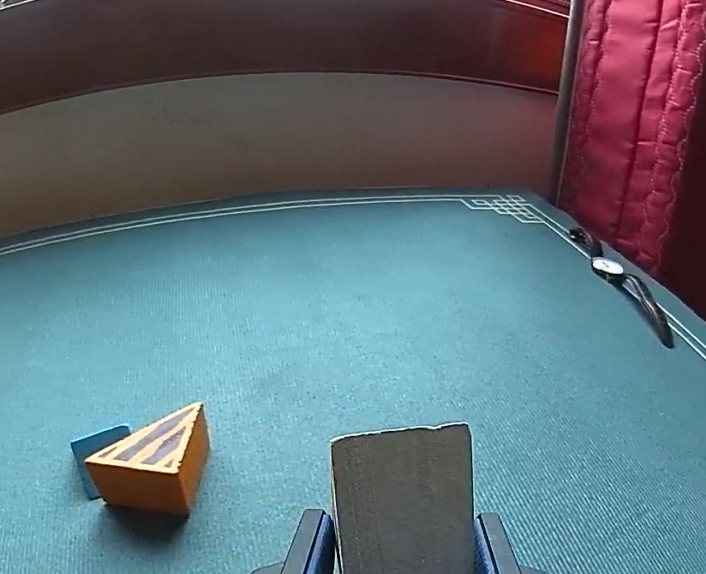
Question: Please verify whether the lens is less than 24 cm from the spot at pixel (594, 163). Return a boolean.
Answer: False

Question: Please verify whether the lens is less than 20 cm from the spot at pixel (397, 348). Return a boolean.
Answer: False

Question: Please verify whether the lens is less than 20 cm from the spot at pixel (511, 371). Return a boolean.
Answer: False

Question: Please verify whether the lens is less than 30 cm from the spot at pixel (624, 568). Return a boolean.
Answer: True

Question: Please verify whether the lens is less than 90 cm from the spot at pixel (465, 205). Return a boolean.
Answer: True

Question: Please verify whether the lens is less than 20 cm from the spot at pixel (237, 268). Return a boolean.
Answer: False

